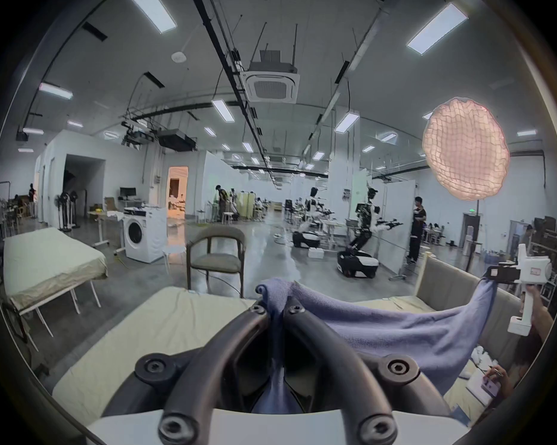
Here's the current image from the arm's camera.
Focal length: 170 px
The spot at column 263, row 255 and the spot at column 186, row 223: distance, in m? Number only.
Answer: 4.07
How far is the spot at column 321, row 186 located from the spot at column 178, row 282, in m? Number only.
Answer: 7.32
What's the depth of the spot at column 149, row 188 in this frame, in m? Number only.
Answer: 6.00
depth of the spot at column 178, row 282
Give it in m. Number only.
Answer: 1.84
how much further back is the spot at column 301, row 230 compared to the spot at column 396, row 200
Give it in m. Number only.
Answer: 1.55
Say which is nearer to the lens: the spot at column 186, row 223 or the spot at column 263, row 255.
Answer: spot at column 263, row 255
